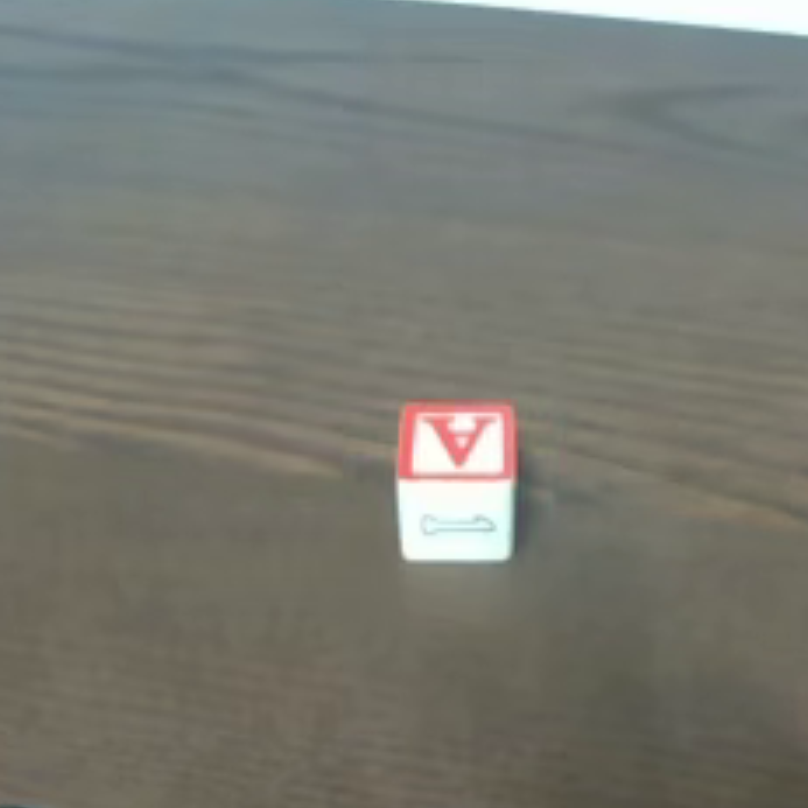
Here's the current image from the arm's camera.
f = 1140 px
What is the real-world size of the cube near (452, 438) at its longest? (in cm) 4.2 cm.
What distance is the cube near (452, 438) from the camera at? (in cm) The depth is 29.8 cm.
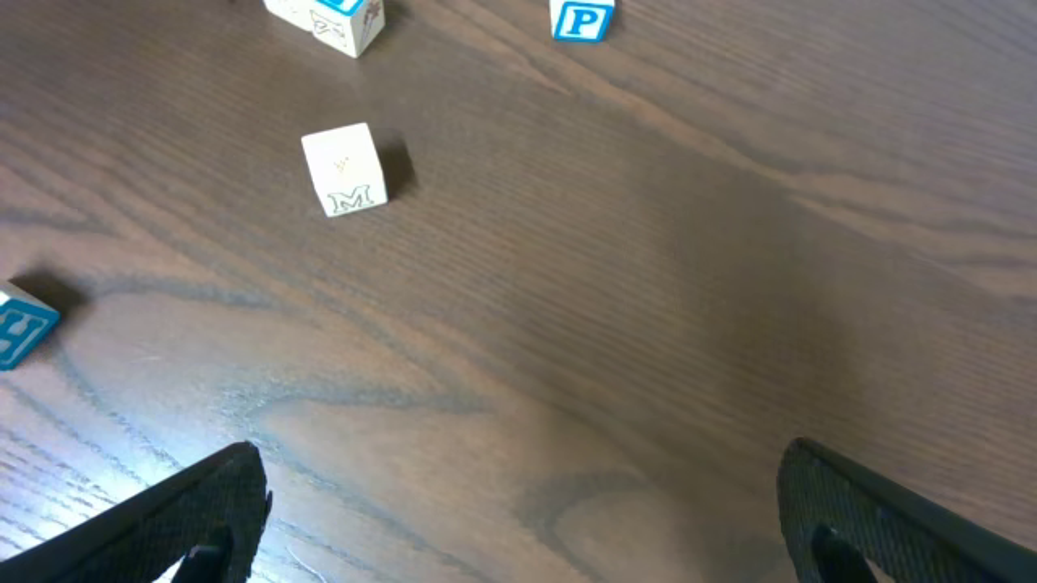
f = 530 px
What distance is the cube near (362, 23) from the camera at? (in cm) The depth is 27.1 cm.
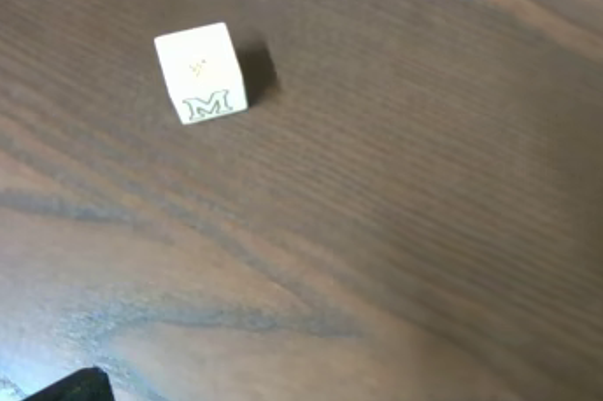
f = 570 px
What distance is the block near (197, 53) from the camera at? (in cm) The depth is 23.9 cm.
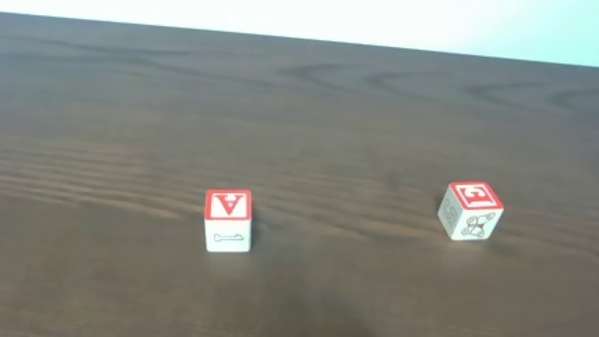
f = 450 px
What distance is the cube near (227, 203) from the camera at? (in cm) The depth is 29.8 cm.
